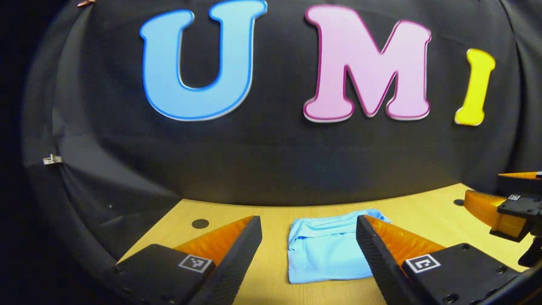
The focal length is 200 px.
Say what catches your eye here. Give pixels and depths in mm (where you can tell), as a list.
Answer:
- blue shirt (325, 249): 388 mm
- wooden table (310, 304)

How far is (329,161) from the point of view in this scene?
1.552ft

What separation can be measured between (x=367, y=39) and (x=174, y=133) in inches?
20.71

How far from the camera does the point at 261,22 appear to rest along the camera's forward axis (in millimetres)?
332

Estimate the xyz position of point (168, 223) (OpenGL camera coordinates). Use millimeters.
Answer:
(-324, -248, -497)

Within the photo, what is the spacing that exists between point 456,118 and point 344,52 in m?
0.422

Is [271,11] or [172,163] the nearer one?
[271,11]

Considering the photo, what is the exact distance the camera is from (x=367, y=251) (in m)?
0.104

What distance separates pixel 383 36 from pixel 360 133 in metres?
0.276

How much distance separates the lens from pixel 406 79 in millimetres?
355

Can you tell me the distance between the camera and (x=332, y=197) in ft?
1.777

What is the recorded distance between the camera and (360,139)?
43.7 centimetres

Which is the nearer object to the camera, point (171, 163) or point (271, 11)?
point (271, 11)

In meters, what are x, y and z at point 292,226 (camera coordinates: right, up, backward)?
(0.047, -0.221, -0.483)

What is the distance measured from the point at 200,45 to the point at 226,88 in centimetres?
13.4

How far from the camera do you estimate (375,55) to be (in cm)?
34.0

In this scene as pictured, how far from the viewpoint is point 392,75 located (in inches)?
13.98
